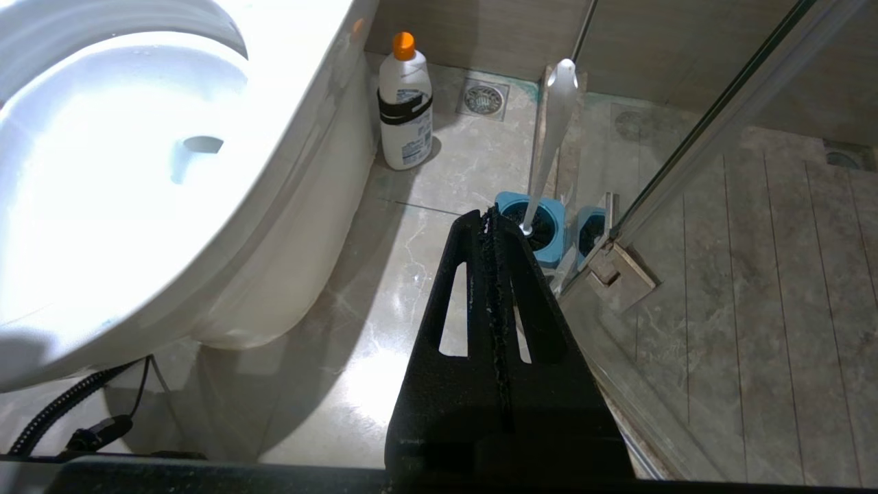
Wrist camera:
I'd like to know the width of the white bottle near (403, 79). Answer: About 3.1 in.
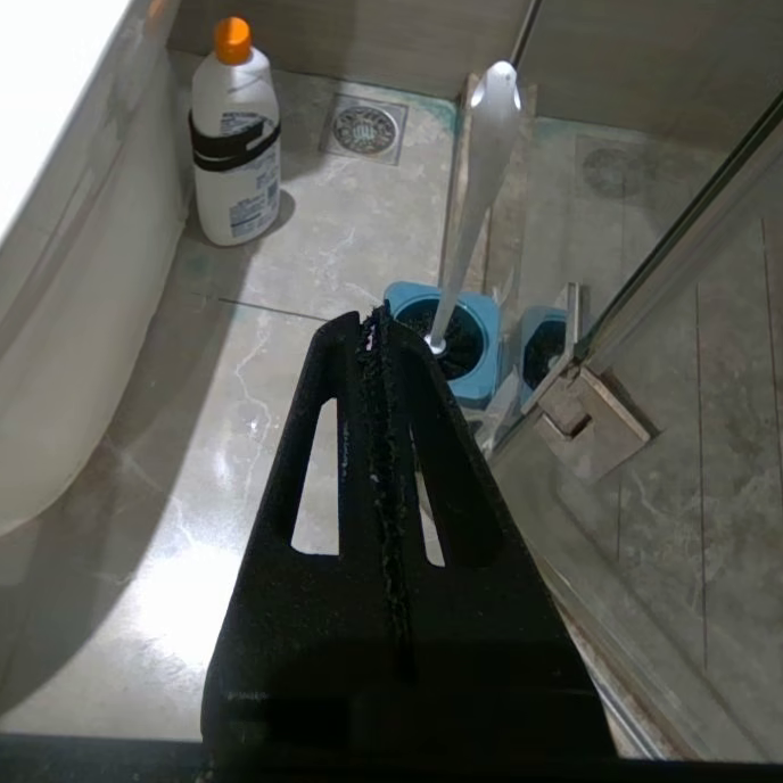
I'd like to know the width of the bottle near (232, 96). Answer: About 3.2 in.
